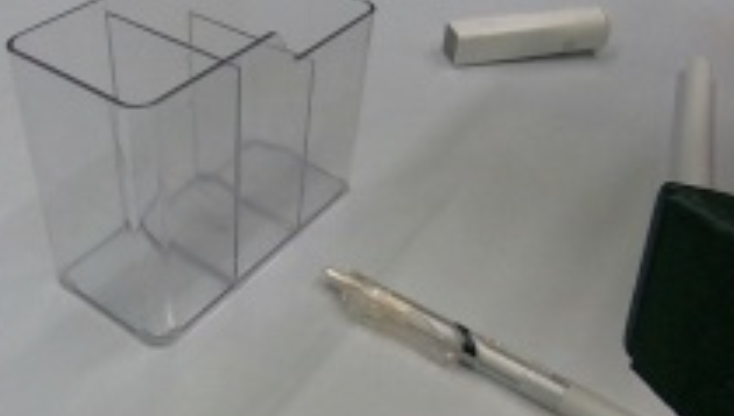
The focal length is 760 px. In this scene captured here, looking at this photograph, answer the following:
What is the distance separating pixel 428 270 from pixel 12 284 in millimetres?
166

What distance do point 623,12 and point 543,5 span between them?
0.160 feet

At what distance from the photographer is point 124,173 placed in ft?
0.72

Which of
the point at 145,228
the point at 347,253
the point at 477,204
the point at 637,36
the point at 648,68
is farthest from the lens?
the point at 637,36

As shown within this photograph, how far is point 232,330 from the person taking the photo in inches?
10.88

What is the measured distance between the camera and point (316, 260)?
311 mm

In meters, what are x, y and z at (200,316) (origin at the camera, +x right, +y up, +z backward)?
(-0.063, -0.041, -0.279)

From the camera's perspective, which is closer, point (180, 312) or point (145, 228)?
point (145, 228)

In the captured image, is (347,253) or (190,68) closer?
(190,68)

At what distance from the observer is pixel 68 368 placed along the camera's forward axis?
0.25 meters

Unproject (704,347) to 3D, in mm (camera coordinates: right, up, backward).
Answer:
(36, -15, -88)

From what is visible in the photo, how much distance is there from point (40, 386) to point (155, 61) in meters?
0.12

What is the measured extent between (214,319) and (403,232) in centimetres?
9.4

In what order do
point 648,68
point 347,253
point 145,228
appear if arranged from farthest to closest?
point 648,68 > point 347,253 > point 145,228

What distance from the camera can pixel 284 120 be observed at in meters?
0.27

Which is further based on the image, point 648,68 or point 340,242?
point 648,68

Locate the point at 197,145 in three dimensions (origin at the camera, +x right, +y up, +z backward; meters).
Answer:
(-0.053, 0.019, -0.230)

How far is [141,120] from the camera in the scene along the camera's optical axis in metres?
0.20

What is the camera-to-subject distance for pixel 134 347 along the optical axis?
0.27m

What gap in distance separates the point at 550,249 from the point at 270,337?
127 millimetres

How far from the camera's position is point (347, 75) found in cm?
29.7

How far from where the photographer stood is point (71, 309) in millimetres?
275

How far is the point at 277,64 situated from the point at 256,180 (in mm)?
43
